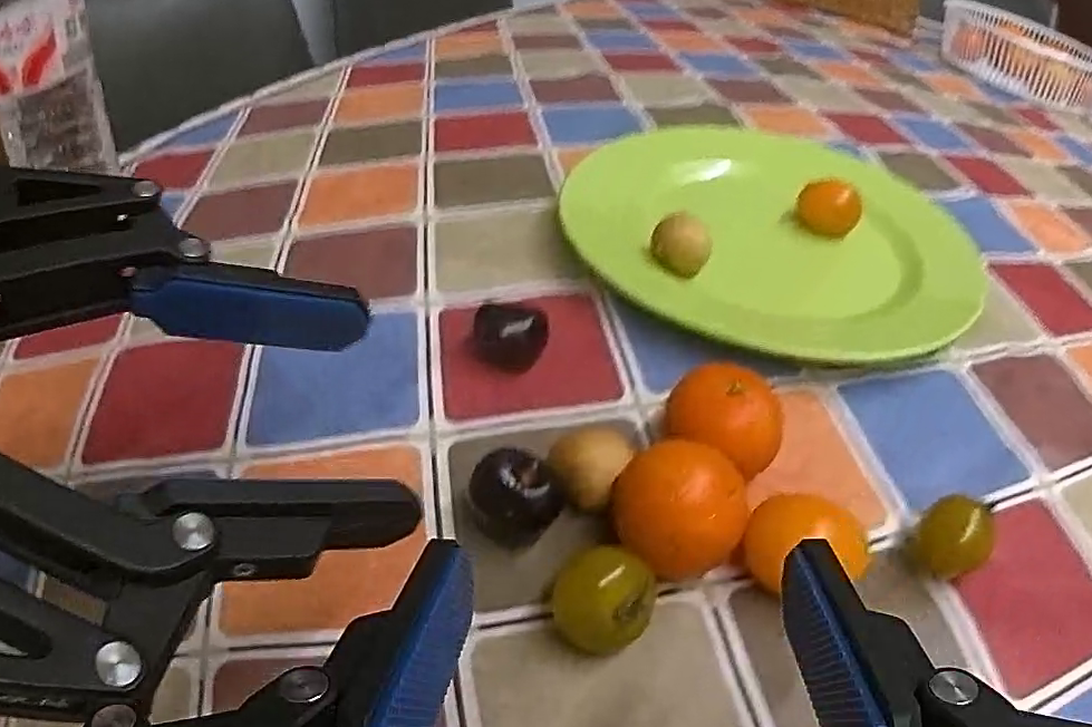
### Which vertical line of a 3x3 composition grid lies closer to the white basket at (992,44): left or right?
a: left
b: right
b

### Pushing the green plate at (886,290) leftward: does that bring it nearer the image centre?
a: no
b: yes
b

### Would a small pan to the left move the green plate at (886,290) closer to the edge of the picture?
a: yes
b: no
a

